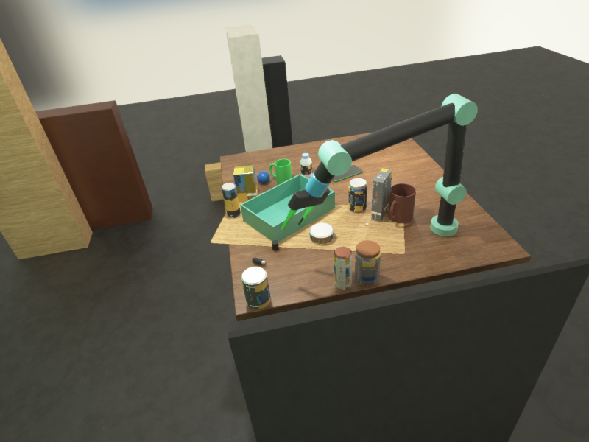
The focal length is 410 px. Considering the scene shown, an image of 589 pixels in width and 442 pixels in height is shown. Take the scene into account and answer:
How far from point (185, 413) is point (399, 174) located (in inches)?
57.87

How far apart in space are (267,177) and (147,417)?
1.260m

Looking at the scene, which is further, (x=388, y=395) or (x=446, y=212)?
(x=446, y=212)

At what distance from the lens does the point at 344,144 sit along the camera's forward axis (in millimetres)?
1076

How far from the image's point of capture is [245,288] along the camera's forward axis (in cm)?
116.7

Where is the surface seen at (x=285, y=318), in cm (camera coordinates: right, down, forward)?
(-5.2, 55.5, 232.8)

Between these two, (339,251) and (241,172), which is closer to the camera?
(339,251)

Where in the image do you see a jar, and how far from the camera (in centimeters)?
[367, 262], 118.9 centimeters

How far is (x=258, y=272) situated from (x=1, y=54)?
2184 mm

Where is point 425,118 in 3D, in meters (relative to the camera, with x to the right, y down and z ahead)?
(0.360, -0.279, 1.121)

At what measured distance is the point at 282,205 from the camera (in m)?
1.633

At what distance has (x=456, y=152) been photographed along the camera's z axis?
4.038 feet

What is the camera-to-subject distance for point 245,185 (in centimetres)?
163.1

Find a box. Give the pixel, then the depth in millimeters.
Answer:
(245,183), 1625 millimeters

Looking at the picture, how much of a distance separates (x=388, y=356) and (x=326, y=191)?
49.6 centimetres

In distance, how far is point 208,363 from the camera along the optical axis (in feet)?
6.984

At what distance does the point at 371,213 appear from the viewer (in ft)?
4.911

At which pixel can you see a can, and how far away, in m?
(321, 233), 1.416 m

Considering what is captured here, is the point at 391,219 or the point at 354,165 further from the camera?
the point at 354,165

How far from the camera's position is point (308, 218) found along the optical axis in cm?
151.2
